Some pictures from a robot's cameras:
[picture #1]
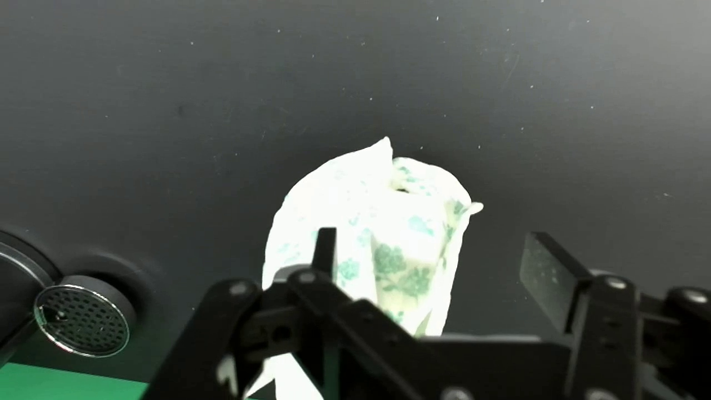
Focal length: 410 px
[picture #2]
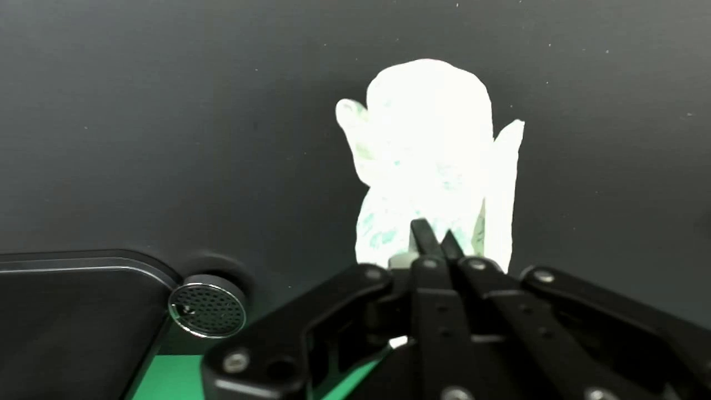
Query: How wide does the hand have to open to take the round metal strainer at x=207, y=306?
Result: about 9.4 cm
